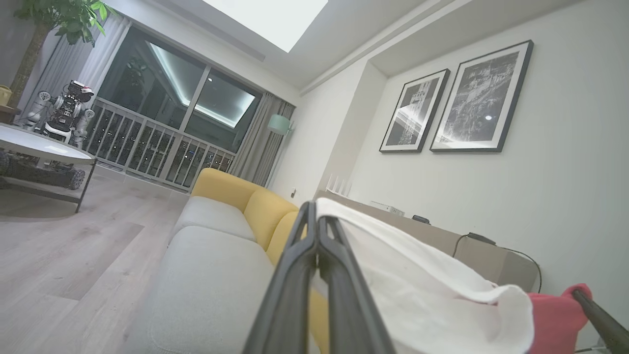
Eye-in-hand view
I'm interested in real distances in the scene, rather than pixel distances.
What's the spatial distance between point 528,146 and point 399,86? About 1.20 metres
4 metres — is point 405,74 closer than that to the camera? Yes
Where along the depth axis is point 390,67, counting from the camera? About 2.11 metres
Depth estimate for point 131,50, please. About 2.84 metres
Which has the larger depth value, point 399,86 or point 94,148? Point 94,148
